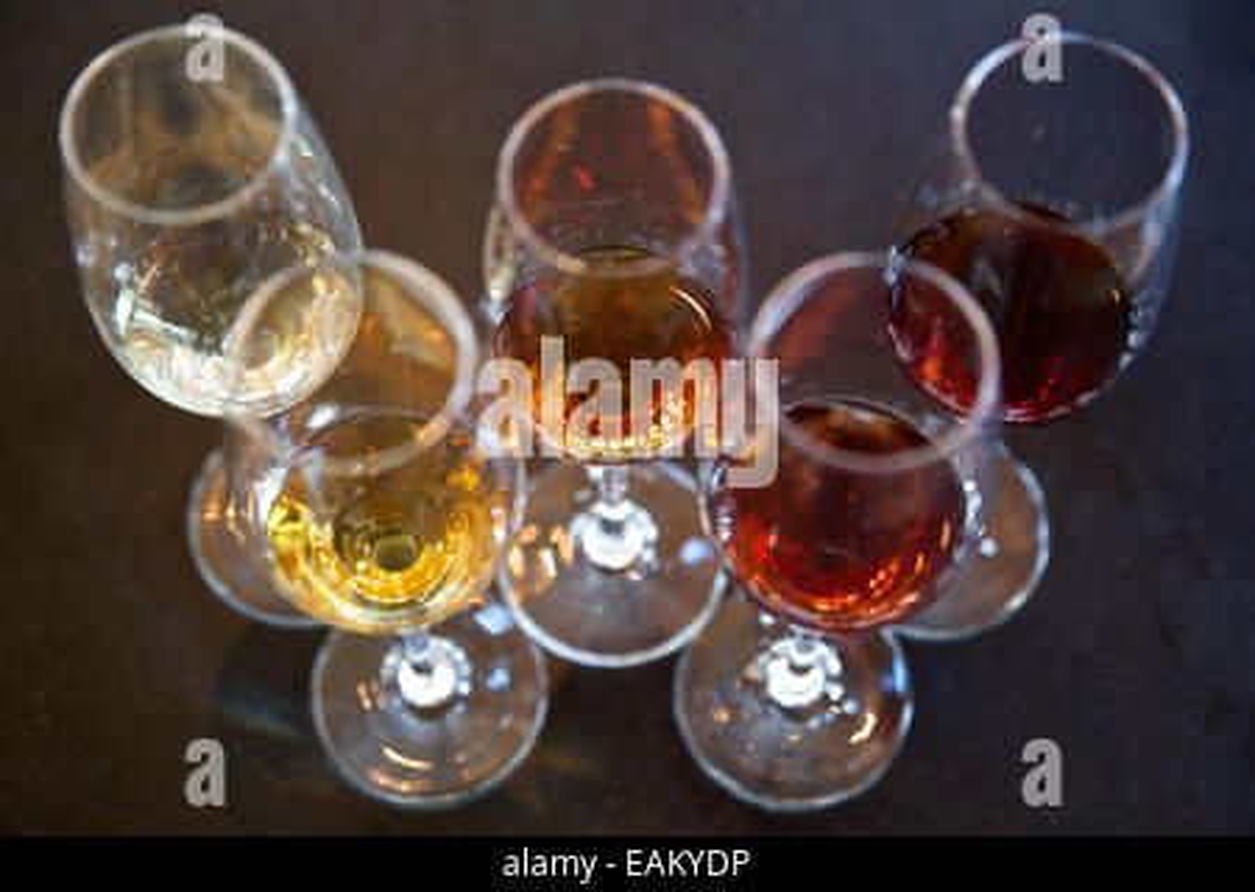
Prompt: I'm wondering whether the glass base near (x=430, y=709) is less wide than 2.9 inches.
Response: Yes

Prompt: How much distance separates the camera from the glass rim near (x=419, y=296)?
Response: 19.4 inches

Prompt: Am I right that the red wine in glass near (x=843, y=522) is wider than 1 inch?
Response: Yes

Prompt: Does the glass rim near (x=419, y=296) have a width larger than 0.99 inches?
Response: Yes

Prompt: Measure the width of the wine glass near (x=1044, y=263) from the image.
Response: 2.4 inches

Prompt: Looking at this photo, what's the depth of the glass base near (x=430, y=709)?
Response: 23.0 inches

